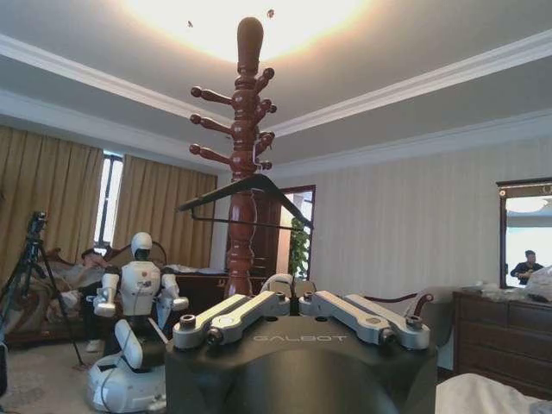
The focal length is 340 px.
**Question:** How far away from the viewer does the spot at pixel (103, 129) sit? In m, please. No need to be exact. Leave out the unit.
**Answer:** 4.0

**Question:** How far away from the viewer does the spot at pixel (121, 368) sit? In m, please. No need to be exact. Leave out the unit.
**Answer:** 2.2

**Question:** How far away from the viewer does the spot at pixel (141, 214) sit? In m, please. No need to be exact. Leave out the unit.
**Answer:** 4.7

